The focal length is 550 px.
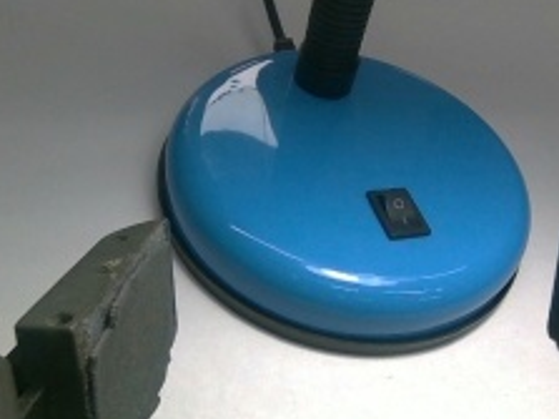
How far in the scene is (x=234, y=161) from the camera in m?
0.186

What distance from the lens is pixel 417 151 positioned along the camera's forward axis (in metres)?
0.202

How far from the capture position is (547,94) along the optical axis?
0.298 metres

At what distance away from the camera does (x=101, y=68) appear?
25.0 cm

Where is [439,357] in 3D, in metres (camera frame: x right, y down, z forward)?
(0.052, 0.047, 0.169)

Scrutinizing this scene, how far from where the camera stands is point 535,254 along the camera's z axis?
20.9 cm

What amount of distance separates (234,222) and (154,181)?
1.99 inches

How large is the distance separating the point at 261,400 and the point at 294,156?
8.3 cm

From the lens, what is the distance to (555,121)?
0.280 meters

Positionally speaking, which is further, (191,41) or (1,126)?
(191,41)

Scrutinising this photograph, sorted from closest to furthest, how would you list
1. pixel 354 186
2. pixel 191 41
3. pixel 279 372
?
pixel 279 372 < pixel 354 186 < pixel 191 41

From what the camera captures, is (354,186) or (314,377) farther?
(354,186)

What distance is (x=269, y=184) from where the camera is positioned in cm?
18.1

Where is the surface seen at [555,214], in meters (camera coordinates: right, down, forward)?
(0.119, 0.002, 0.228)

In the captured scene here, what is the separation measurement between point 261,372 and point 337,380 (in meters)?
0.023

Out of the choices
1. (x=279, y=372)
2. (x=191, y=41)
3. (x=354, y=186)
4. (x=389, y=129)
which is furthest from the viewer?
(x=191, y=41)

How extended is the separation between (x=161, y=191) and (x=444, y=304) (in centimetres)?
10.5

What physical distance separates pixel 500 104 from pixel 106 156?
0.197 meters

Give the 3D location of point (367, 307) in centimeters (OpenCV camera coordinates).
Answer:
(2.6, 2.9, 15.9)

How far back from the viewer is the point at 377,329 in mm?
162

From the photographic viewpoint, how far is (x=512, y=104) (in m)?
0.284

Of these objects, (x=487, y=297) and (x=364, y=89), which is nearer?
(x=487, y=297)

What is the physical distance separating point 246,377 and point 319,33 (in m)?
0.125
